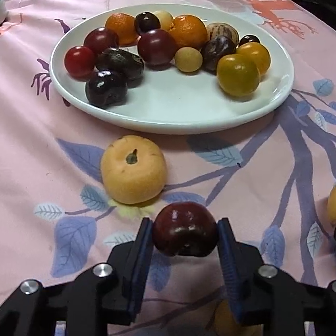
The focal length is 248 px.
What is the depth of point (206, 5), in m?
0.394
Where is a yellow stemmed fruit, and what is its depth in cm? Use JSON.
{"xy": [133, 169], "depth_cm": 14.9}
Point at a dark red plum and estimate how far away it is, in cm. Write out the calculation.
Position in the image: (184, 229)
Edge pixels: (152, 227), (217, 230)
Size in the image = √((217 - 152)² + (230 - 227)²) = 65 px
Actual size ≈ 3.1 cm
Depth = focal length · actual size / size in the image = 248 · 3.1 / 65 = 11.8 cm
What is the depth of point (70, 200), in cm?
15.7
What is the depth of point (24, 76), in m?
0.236
